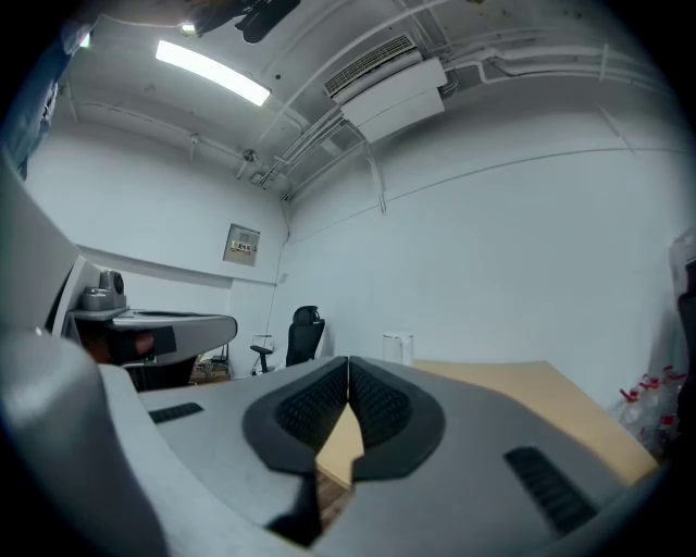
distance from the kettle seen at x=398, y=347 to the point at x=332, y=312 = 1.06 m
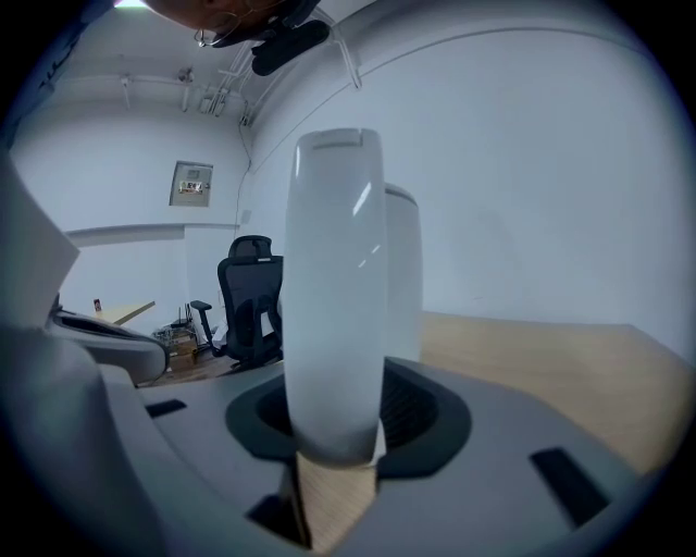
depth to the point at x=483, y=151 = 0.37 m
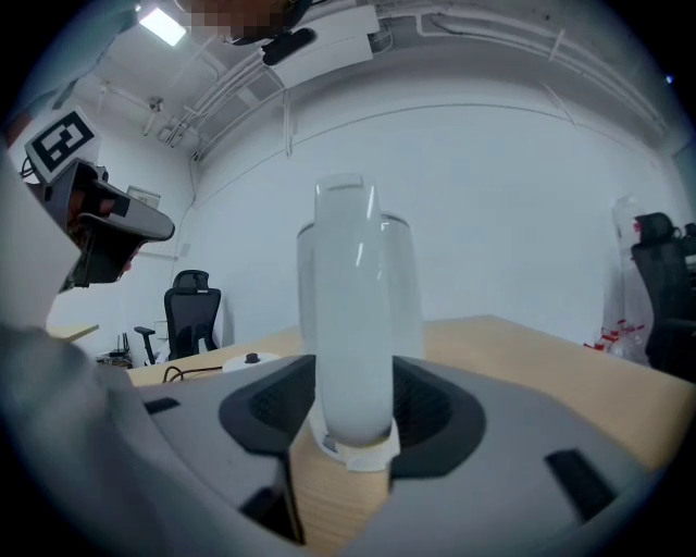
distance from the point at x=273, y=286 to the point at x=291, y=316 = 0.22 m
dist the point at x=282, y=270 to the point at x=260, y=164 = 0.97 m
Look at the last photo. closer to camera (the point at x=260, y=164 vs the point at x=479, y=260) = the point at x=479, y=260
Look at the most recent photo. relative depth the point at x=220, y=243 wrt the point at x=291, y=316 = 0.29 m
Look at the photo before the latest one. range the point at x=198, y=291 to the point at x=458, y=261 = 2.08 m
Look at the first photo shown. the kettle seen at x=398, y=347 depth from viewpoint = 0.56 m
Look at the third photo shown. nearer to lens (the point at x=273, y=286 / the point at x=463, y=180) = the point at x=463, y=180
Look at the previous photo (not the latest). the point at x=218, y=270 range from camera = 0.67 m
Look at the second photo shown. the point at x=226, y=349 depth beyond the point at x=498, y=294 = 0.38 m
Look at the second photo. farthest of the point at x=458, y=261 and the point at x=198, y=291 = the point at x=198, y=291
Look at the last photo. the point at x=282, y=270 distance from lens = 0.94 m
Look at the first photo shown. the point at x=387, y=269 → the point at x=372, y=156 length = 1.24 m
